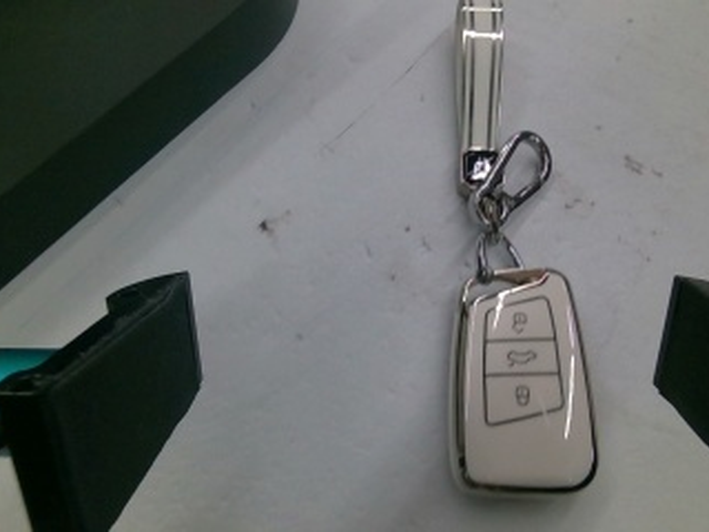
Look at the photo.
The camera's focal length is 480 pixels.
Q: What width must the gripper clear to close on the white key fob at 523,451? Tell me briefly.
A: The white key fob at 523,451 is approximately 3.8 centimetres in width.
